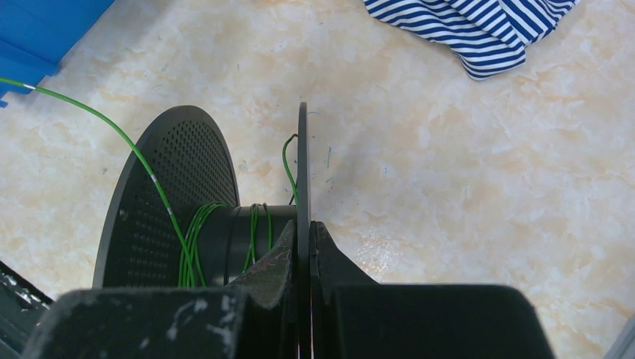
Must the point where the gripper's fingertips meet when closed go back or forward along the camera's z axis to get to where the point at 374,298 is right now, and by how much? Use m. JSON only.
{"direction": "back", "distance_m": 0.116}

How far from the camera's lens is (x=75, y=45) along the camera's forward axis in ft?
1.310

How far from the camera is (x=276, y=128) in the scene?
1.247 ft

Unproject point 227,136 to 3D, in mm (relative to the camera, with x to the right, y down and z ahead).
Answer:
(-107, -54, 383)

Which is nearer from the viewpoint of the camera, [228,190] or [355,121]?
[228,190]

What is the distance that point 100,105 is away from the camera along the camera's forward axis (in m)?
0.395

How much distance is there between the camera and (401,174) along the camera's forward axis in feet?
1.212

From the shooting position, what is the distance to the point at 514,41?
328 mm

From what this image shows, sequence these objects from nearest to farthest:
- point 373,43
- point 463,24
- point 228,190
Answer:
point 228,190
point 463,24
point 373,43

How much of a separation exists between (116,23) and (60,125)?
14.4 cm

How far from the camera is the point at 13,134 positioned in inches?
15.77

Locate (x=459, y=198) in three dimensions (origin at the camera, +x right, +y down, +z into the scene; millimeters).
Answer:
(160, 19, 365)

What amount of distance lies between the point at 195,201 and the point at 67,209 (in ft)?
1.076

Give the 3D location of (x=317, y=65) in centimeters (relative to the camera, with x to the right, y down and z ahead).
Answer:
(-0.1, -13.7, 37.9)

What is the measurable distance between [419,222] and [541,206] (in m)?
0.137

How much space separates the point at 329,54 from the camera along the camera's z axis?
1.243 feet

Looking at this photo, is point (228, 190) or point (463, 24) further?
point (463, 24)

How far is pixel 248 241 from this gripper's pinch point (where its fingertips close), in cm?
3.4

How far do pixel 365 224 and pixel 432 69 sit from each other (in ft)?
0.638

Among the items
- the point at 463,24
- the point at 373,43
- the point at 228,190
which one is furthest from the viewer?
the point at 373,43

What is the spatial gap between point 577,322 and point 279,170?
14.65 inches

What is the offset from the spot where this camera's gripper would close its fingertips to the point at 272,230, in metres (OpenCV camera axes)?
(-0.019, 0.004, 0.016)

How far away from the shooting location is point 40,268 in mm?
393

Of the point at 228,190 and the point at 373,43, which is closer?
the point at 228,190

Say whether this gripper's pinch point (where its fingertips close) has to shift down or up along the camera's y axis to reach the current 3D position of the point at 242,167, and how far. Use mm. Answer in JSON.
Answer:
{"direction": "up", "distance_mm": 38}

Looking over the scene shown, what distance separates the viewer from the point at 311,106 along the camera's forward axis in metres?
0.378

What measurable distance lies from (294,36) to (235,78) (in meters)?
0.086
